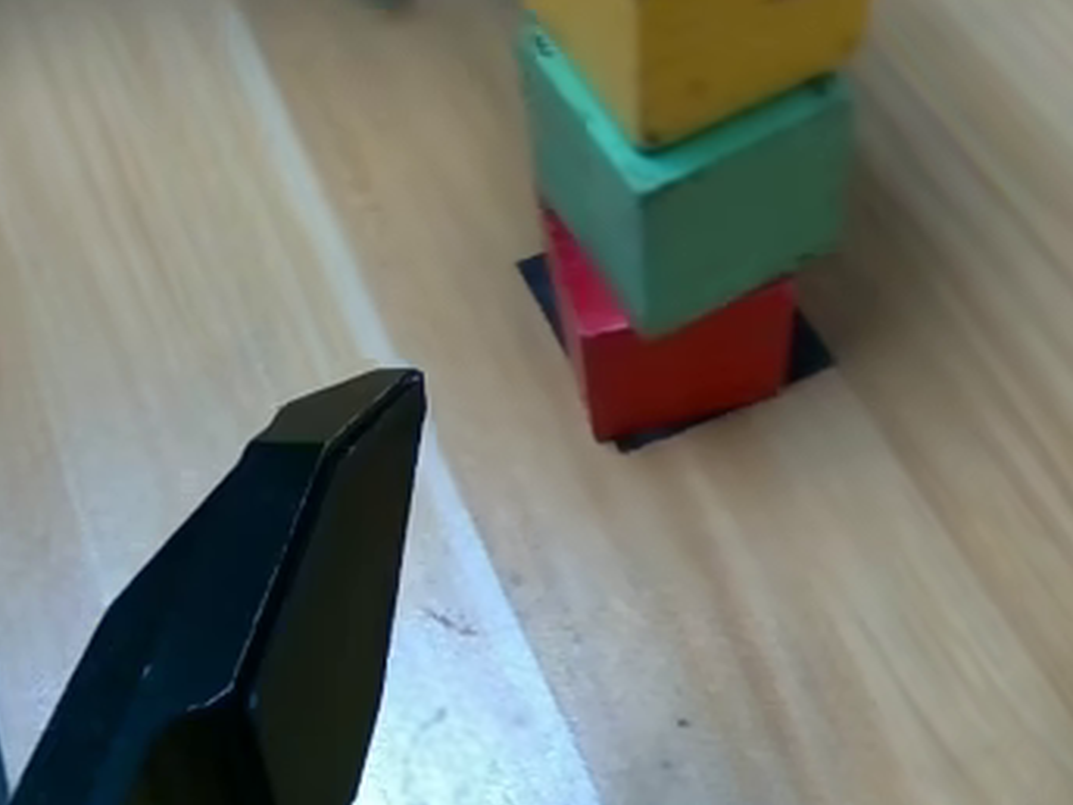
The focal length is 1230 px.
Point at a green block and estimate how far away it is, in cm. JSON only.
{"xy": [697, 219], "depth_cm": 19.1}
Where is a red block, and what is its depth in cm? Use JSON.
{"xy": [725, 360], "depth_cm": 23.4}
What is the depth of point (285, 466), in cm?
9.9
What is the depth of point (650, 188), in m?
0.18
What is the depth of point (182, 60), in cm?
30.7
